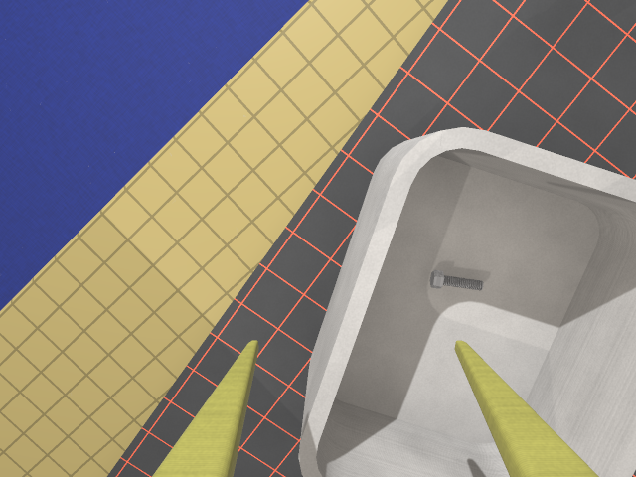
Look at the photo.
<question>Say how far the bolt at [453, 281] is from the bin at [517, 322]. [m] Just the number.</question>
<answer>0.041</answer>
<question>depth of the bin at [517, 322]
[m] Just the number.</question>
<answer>0.209</answer>
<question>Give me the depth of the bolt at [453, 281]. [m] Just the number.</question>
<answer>0.201</answer>
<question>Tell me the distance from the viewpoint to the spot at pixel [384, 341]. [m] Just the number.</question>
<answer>0.214</answer>
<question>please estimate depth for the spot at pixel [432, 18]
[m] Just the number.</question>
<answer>0.191</answer>
